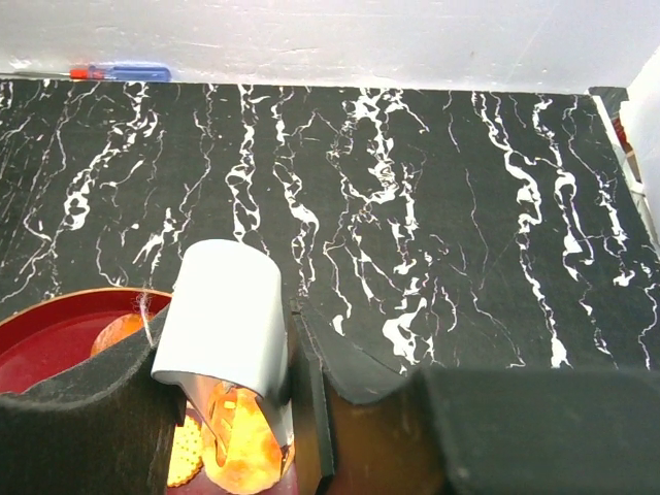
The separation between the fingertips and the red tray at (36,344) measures 28.2 cm.
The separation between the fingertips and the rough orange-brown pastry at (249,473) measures 18.5 cm.
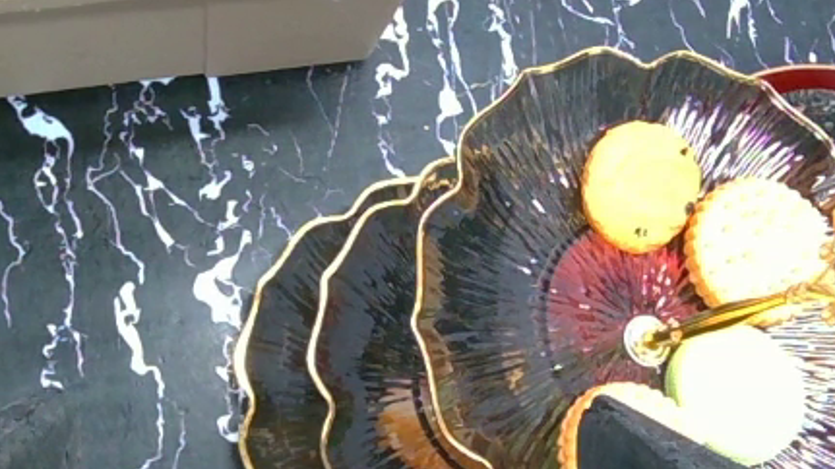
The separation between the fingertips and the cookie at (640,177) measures 16.3 cm.
